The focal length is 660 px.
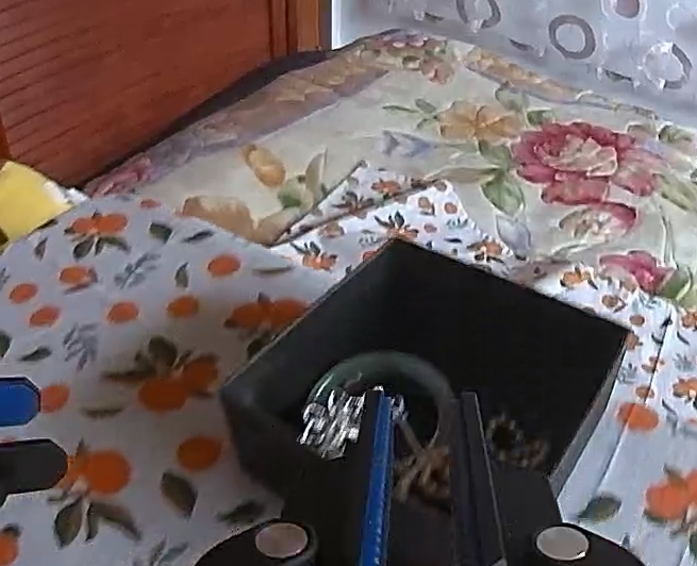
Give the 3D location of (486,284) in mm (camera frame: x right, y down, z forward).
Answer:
(65, 1, 304)

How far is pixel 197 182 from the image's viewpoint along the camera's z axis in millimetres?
888

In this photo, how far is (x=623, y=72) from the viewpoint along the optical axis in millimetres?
1863

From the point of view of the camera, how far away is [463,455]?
0.330 ft

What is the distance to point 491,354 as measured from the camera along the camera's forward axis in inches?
12.27

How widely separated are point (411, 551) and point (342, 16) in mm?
2353

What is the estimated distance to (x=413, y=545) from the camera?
0.735 feet

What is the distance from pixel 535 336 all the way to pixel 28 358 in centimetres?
27.9

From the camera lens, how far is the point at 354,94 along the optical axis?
118.9 cm

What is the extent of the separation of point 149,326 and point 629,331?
258 millimetres

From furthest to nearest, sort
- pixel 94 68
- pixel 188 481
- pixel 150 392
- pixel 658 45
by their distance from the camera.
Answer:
pixel 658 45 → pixel 94 68 → pixel 150 392 → pixel 188 481

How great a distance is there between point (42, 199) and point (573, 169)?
816 mm

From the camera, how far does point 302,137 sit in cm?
103.9

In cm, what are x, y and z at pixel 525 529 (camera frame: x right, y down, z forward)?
(2.4, 3.4, 8.4)

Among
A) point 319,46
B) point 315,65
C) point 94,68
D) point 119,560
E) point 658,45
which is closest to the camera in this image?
point 119,560

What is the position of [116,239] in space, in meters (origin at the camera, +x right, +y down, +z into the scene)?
(-0.163, -0.029, 0.438)

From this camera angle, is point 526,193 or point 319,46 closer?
point 526,193

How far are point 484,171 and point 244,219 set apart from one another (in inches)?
16.06

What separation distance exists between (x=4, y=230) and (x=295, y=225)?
1.371 feet

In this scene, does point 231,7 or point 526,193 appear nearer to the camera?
point 526,193

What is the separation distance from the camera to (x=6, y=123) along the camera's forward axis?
0.870m

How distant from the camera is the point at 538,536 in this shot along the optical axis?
0.079m
